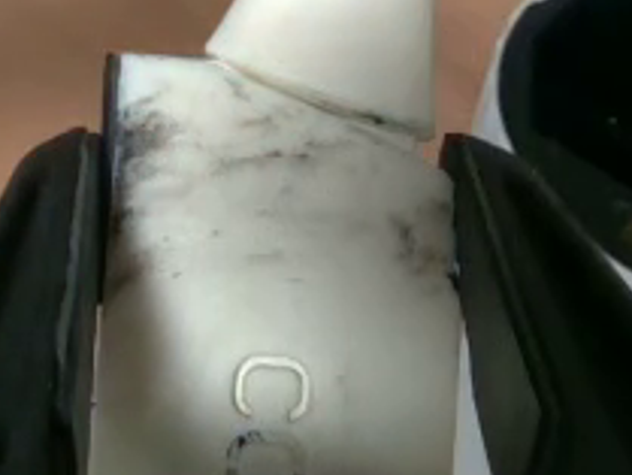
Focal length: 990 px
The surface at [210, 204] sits 5 in from the camera.
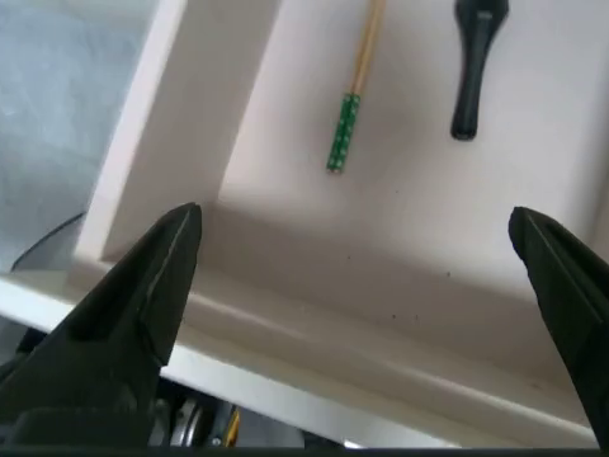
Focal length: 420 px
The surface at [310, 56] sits 16 in from the camera.
